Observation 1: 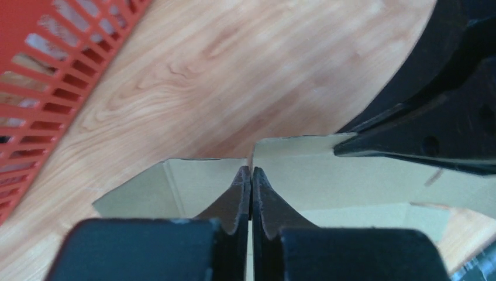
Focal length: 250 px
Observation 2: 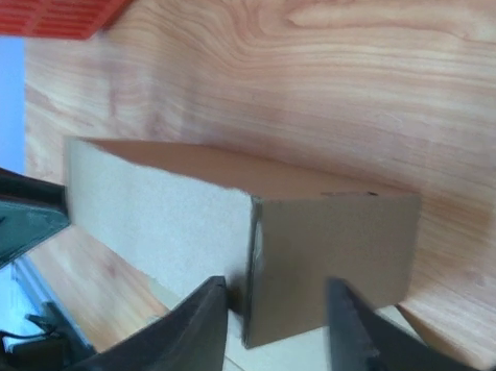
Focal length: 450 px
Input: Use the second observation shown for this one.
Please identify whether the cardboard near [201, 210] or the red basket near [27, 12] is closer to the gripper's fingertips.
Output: the cardboard
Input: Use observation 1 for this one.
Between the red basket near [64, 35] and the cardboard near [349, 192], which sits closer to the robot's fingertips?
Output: the cardboard
